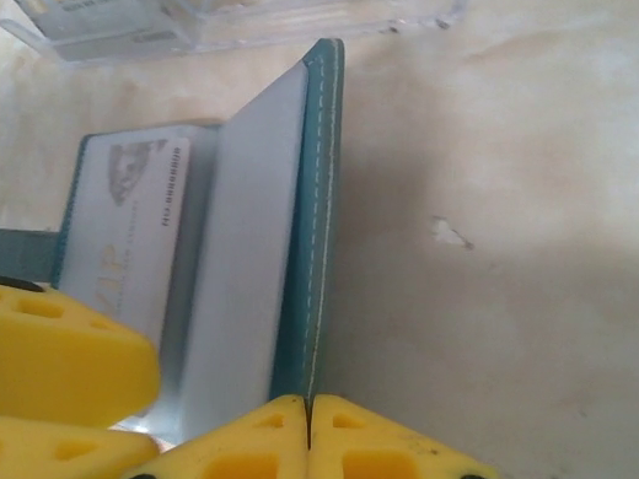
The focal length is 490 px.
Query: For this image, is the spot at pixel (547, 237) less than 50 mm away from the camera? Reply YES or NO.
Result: NO
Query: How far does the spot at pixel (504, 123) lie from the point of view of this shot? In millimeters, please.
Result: 114 mm
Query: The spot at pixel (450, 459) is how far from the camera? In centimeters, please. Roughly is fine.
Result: 7 cm
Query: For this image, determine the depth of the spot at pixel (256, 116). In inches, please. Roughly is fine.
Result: 5 in
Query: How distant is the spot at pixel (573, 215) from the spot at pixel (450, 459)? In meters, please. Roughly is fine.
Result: 0.06 m
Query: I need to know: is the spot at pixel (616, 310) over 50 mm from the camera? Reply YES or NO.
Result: YES
